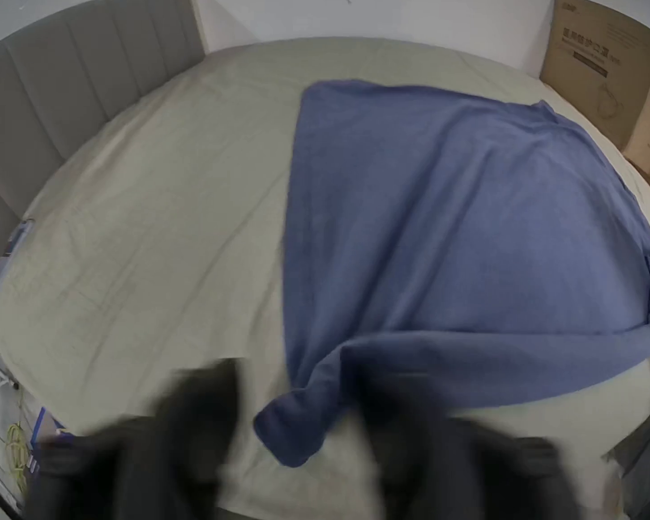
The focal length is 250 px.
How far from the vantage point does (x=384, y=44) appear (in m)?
0.624

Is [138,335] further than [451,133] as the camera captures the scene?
No

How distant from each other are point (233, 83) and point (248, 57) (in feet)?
0.928

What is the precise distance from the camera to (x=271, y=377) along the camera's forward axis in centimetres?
12.8

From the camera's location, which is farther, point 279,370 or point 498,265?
point 498,265

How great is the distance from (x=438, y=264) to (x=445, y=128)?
0.220m

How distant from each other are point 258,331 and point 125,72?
753 millimetres

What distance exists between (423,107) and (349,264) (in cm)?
30.1

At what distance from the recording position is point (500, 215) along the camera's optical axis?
0.196 m

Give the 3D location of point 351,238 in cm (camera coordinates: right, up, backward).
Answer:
(1.9, 1.5, -18.1)

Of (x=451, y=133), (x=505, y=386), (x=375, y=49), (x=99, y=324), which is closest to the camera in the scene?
(x=505, y=386)

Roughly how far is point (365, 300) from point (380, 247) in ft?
0.139

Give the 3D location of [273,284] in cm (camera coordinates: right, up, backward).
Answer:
(-3.3, -1.6, -16.2)

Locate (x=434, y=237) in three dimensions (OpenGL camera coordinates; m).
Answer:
(0.083, 0.016, -0.181)

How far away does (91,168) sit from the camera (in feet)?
0.890

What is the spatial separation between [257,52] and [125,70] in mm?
410

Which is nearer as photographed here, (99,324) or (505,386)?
(505,386)

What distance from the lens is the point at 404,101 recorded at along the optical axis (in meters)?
0.323

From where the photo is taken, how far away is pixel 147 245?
18.2 cm

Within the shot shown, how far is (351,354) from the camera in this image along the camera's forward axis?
12.6 cm

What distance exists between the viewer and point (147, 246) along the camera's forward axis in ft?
0.596

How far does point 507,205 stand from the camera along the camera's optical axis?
20.3 centimetres

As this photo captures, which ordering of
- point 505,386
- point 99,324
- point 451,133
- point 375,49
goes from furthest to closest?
point 375,49 → point 451,133 → point 99,324 → point 505,386
